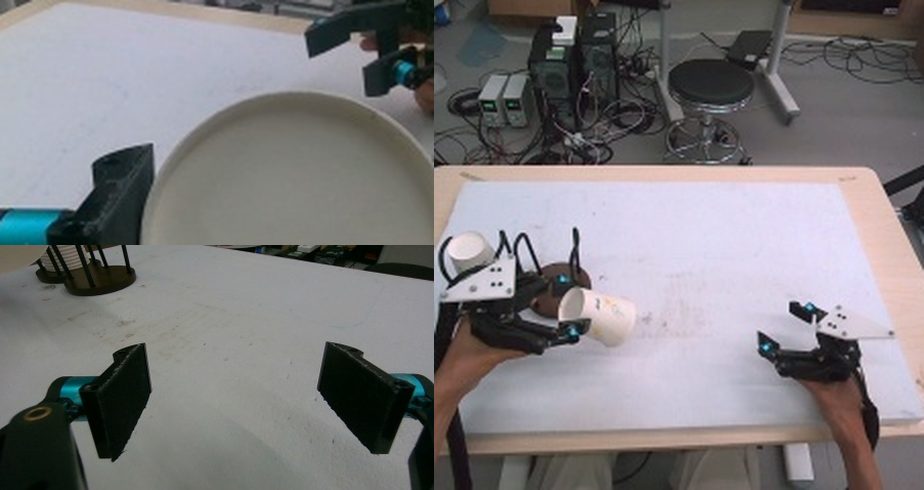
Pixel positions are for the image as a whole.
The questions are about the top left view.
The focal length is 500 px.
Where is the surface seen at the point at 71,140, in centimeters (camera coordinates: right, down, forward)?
(-10.9, 1.4, 38.5)

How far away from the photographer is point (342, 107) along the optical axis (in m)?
0.096

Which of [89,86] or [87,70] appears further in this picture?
[87,70]

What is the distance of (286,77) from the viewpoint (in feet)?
1.650

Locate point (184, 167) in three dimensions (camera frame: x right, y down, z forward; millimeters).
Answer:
(-6, 9, 96)

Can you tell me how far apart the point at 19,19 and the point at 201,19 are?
216 mm

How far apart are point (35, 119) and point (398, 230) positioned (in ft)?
1.211

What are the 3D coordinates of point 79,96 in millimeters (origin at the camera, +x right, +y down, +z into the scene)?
(-118, -22, 450)

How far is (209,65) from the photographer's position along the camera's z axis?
520 mm

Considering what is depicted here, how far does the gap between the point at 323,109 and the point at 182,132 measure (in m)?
0.306

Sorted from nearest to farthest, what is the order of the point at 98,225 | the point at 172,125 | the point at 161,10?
1. the point at 98,225
2. the point at 172,125
3. the point at 161,10

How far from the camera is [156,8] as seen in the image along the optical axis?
2.255 ft

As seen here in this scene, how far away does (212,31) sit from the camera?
0.615 m

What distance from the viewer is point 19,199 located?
32.0 cm

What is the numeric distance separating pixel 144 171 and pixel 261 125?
0.025 meters

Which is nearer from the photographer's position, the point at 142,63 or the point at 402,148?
the point at 402,148

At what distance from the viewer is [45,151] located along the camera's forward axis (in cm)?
37.1

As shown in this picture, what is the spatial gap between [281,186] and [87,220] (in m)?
0.037

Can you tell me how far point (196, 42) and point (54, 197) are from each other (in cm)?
29.9

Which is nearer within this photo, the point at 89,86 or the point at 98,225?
the point at 98,225

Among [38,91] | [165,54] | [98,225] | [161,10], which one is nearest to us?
[98,225]

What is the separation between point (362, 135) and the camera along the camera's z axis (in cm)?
9.5

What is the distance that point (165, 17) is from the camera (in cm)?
65.5
